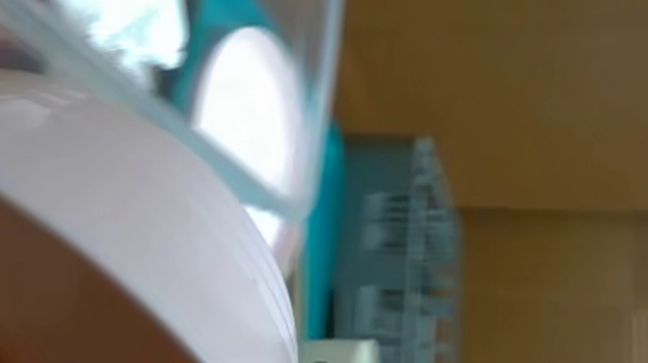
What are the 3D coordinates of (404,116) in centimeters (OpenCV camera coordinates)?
(12.8, -10.4, 88.9)

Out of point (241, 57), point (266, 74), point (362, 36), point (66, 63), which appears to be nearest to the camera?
point (66, 63)

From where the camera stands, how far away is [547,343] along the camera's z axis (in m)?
1.16

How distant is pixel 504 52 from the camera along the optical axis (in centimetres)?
69.0

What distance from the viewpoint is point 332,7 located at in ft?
0.85

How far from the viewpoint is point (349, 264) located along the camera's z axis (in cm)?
55.7

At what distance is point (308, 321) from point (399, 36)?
1.241 ft

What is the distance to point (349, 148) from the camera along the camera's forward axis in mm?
593

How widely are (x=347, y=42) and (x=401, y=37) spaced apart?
0.306ft

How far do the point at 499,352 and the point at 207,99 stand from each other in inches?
41.64

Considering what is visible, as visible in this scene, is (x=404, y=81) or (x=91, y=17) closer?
(x=91, y=17)

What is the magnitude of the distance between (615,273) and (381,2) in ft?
2.82

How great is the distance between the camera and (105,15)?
0.18 meters

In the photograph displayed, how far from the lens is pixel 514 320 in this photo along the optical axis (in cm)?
119.6

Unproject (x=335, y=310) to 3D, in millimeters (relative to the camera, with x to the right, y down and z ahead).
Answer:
(11, 129, 548)

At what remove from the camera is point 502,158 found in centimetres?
98.1

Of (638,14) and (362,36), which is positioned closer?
(638,14)

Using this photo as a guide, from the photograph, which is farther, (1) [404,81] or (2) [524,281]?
(2) [524,281]

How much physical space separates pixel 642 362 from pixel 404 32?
86.7cm

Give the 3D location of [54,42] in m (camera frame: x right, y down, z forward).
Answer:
(-0.080, -0.041, 0.158)

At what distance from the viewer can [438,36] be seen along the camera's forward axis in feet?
2.21

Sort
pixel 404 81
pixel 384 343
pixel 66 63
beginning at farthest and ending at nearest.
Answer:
1. pixel 404 81
2. pixel 384 343
3. pixel 66 63

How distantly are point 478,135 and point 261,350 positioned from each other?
0.88m
